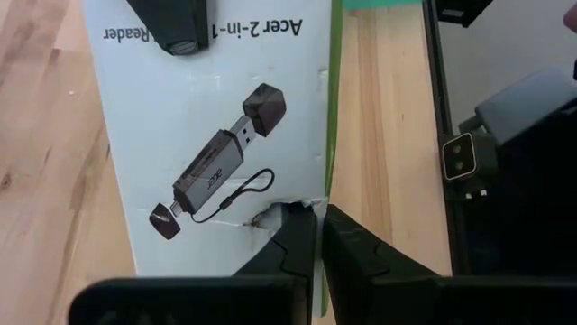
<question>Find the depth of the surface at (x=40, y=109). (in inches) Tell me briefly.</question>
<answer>The distance from the camera to the surface at (x=40, y=109) is 11.9in.</answer>
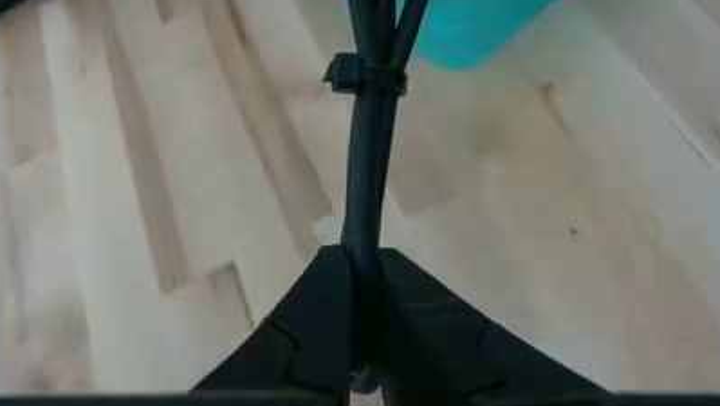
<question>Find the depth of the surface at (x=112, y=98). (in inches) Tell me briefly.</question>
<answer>The distance from the camera to the surface at (x=112, y=98) is 14.4in.</answer>
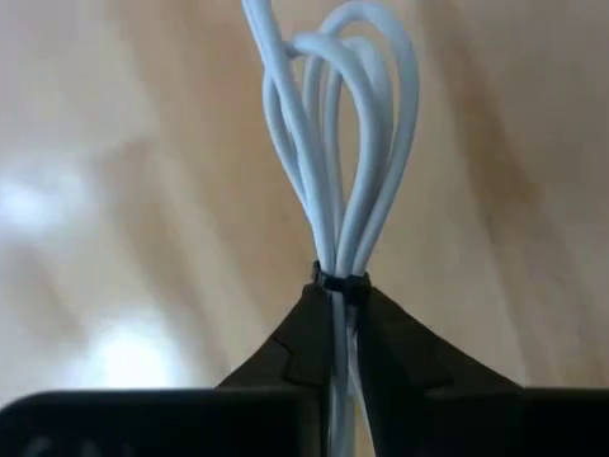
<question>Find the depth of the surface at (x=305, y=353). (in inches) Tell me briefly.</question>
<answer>The distance from the camera to the surface at (x=305, y=353) is 2.7in.</answer>
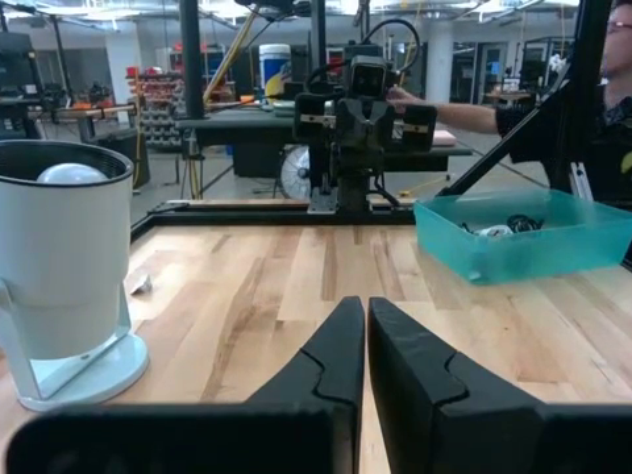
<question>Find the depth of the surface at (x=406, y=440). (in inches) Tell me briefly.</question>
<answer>The distance from the camera to the surface at (x=406, y=440) is 2.8in.</answer>
